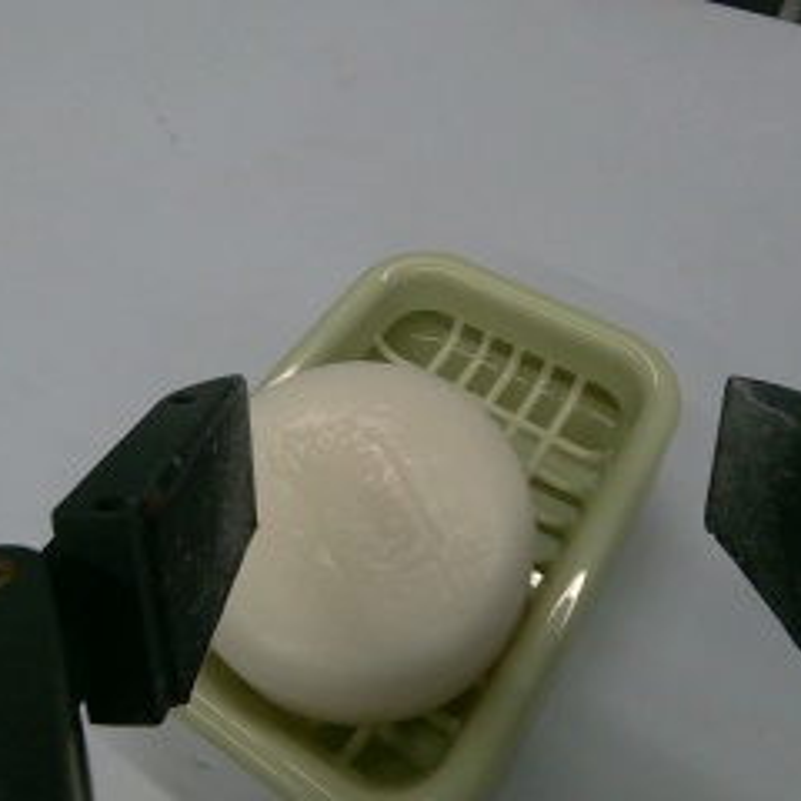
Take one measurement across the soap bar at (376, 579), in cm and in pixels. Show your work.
Actual span ≈ 6.5 cm
Edges: (353, 723), (412, 367)
Span in pixels = √((412 − 353)² + (723 − 367)²) = 361 px
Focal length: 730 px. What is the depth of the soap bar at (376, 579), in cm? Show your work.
Depth = focal length × actual span / span in pixels = 730 × 6.5 / 361 = 13.1 cm
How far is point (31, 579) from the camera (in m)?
0.064
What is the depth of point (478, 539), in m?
0.124
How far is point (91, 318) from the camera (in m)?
0.223
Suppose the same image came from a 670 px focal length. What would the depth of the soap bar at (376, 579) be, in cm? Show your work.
Depth = focal length × actual span / span in pixels = 670 × 6.5 / 361 = 12.1 cm
